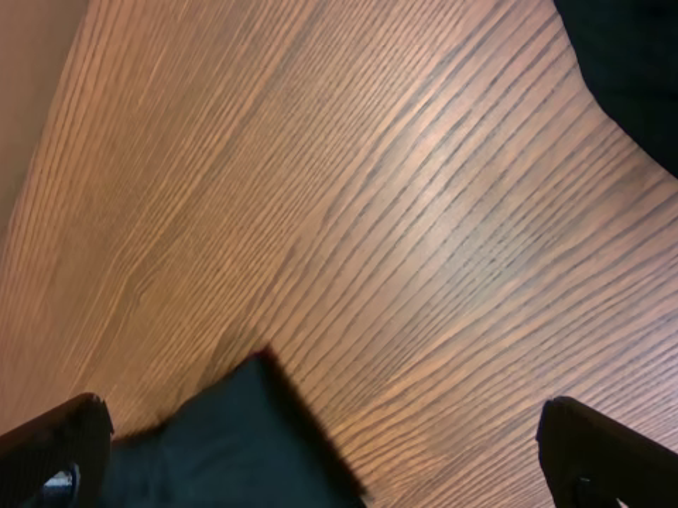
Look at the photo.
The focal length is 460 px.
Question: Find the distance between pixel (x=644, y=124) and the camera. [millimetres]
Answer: It's about 235 mm away.

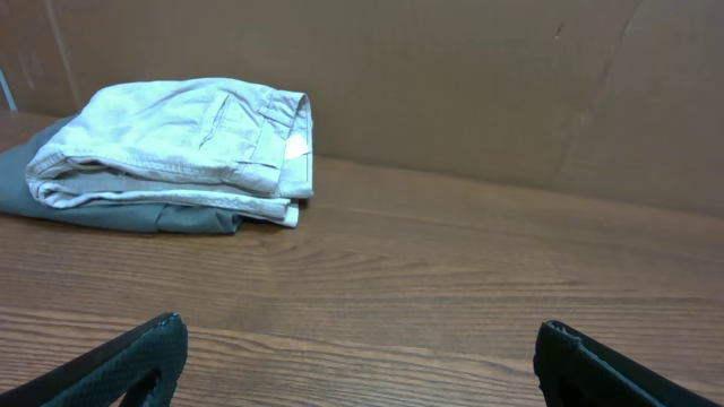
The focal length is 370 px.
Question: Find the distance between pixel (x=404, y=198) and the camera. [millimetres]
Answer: It's about 533 mm away.

